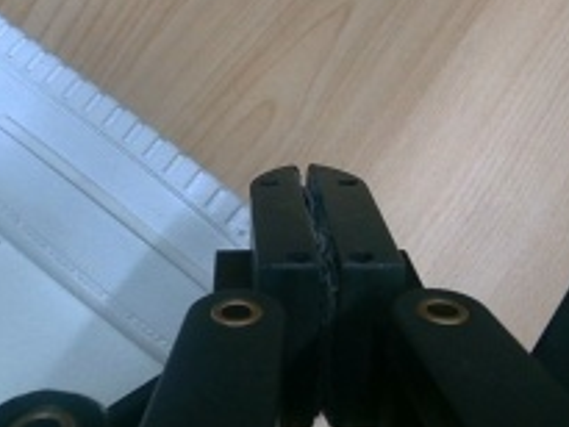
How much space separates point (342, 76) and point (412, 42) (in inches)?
1.20

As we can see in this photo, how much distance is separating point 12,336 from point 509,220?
17.7 cm

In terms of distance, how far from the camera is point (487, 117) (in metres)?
0.229

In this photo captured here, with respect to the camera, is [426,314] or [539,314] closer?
[426,314]

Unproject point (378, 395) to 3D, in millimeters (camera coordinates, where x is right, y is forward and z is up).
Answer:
(14, 88, -27)

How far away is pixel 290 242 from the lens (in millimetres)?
94

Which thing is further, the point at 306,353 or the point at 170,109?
the point at 170,109

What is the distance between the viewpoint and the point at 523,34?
0.776 feet

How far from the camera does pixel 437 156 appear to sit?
22.4 cm

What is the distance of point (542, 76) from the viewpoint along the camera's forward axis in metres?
0.235

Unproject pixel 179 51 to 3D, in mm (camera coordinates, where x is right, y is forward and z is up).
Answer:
(-38, 218, 59)

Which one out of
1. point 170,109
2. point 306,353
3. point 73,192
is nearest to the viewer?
point 306,353

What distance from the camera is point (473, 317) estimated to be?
0.077 metres

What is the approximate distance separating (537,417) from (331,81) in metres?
0.177

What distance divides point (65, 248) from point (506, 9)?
186 millimetres

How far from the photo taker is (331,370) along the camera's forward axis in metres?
0.089

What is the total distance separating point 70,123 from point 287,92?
85 mm

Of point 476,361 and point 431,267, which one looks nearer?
point 476,361

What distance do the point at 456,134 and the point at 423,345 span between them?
16.8cm

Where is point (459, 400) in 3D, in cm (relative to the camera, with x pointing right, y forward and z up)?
(1.8, 6.2, -1.9)

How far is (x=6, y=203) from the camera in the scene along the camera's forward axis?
0.531 feet

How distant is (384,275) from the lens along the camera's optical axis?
3.42 inches

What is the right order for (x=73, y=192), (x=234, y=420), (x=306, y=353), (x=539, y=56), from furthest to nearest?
(x=539, y=56) → (x=73, y=192) → (x=306, y=353) → (x=234, y=420)
